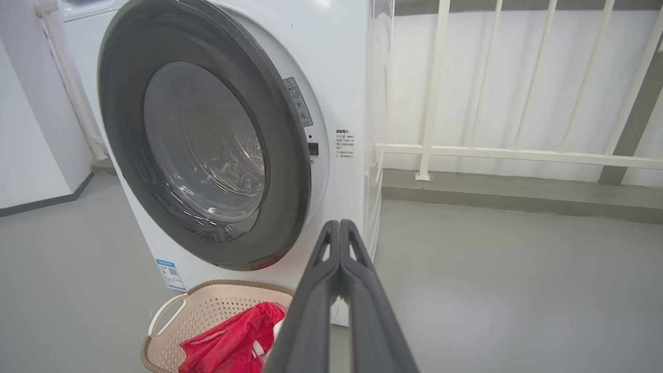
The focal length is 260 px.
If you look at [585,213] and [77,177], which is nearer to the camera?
[585,213]

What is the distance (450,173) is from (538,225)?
17.75 inches

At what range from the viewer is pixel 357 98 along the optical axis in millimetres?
383

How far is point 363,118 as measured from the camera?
1.295 ft

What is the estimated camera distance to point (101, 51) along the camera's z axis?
0.43 meters

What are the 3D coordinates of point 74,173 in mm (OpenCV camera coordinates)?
(-1509, -78, 1463)

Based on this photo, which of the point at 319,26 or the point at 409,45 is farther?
the point at 409,45

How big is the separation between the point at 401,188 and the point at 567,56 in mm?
864

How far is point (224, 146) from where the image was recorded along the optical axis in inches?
21.40

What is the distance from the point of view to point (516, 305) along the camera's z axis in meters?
0.66

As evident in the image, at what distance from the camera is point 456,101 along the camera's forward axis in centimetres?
115.8

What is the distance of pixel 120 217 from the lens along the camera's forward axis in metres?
1.23

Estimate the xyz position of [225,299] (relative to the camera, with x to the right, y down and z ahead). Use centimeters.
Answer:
(-25.3, 27.9, 62.2)

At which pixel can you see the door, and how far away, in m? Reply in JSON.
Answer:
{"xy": [207, 139], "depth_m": 0.551}

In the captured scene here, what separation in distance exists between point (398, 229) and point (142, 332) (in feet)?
2.88

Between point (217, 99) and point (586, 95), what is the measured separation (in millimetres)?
1442

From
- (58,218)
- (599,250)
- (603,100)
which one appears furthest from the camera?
(58,218)

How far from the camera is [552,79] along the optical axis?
3.379 ft
